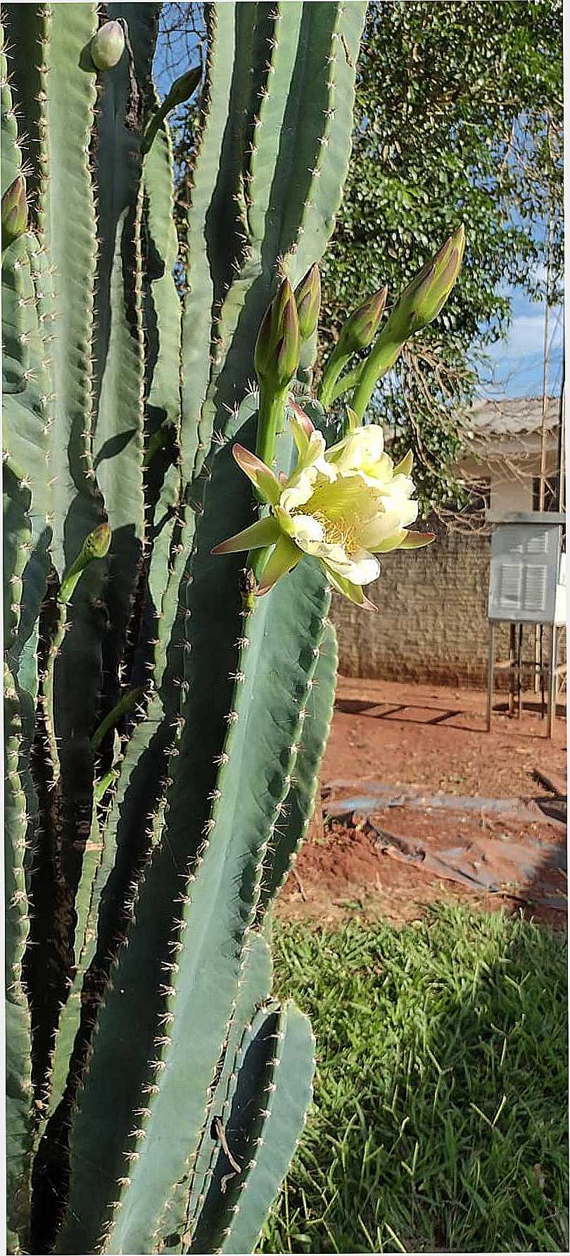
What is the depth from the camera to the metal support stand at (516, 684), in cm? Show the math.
Edges: (551, 625), (551, 738)
True size across the view ≈ 37.4 cm
Size in pixels = 738 − 625 = 113 px
Focal length ≈ 930 px
Depth = focal length × true size ÷ size in pixels = 930 × 37.4 ÷ 113 = 307.8 cm
